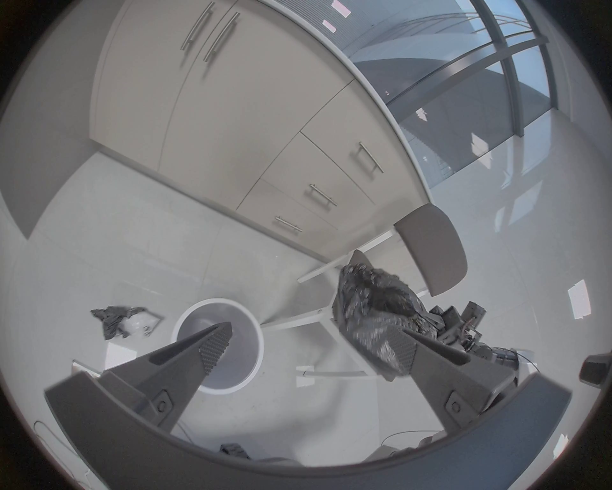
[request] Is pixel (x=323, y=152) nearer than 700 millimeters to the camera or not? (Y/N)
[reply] Y.
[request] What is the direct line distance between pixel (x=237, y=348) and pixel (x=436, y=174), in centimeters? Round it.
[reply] 175 centimeters.
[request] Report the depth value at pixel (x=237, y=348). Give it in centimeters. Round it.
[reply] 46 centimeters.
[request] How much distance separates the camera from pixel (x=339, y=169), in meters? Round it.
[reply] 0.55 meters.
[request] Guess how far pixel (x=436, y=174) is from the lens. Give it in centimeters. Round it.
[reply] 111 centimeters.
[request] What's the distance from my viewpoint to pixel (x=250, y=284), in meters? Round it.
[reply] 0.73 meters.
